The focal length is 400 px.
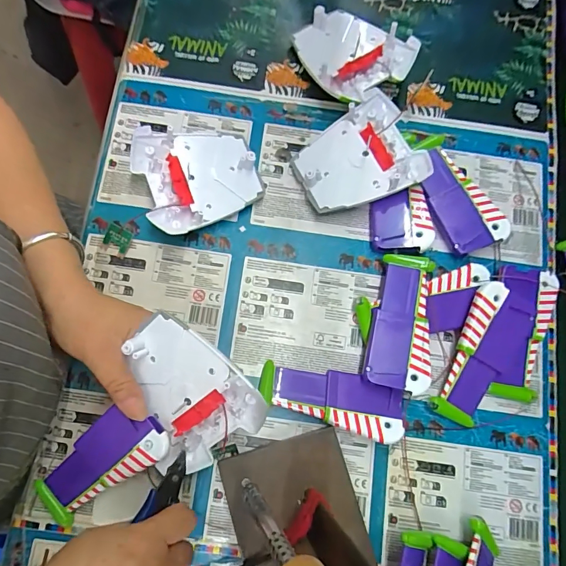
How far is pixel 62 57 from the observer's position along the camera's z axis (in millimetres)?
863

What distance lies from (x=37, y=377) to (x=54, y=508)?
0.119m

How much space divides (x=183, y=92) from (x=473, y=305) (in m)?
0.341

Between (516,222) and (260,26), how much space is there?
32.7cm

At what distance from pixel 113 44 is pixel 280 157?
569 mm

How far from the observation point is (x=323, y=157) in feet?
1.307

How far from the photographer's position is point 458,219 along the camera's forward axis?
0.398 m

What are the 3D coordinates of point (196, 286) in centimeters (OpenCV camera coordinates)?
(-8.0, 0.5, 36.0)

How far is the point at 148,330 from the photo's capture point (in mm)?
276

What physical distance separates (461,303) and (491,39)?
30.4cm

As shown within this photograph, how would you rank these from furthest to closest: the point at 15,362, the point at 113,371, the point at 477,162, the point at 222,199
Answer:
the point at 477,162
the point at 222,199
the point at 113,371
the point at 15,362

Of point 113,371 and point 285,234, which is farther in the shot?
point 285,234

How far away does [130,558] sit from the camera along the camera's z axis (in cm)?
21.5

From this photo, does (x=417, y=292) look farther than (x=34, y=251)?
Yes

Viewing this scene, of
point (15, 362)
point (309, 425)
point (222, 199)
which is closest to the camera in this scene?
point (15, 362)

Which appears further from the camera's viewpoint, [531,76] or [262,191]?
[531,76]

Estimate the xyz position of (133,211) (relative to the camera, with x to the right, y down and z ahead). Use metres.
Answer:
(-0.141, -0.066, 0.370)

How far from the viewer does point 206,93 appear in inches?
16.39

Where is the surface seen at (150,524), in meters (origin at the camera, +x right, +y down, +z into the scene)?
(-0.086, 0.156, 0.236)

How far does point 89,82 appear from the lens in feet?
2.894

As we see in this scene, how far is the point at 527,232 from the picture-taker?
1.360 feet

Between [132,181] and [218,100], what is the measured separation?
12.0cm

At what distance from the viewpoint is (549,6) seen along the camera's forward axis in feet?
1.631
